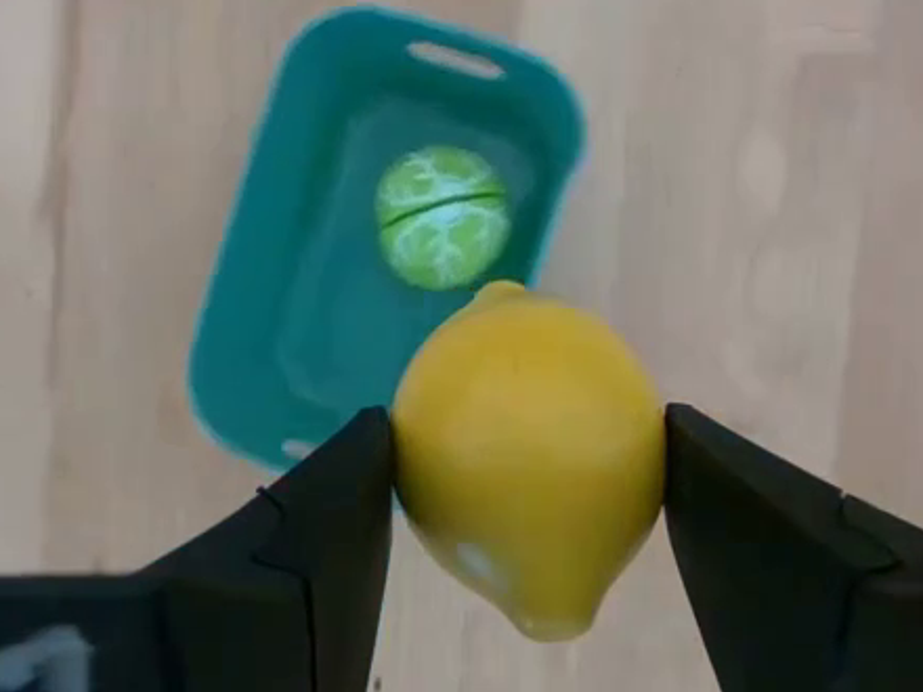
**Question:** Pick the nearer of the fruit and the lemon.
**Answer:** the lemon

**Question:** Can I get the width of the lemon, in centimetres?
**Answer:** 4.2 centimeters

